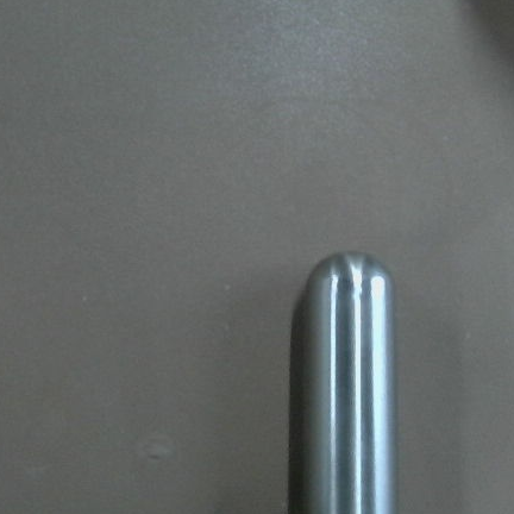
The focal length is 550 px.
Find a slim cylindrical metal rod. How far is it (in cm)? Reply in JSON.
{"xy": [349, 506], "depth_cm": 13.7}
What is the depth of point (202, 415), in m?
0.156
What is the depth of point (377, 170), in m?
0.165
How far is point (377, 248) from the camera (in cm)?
16.3
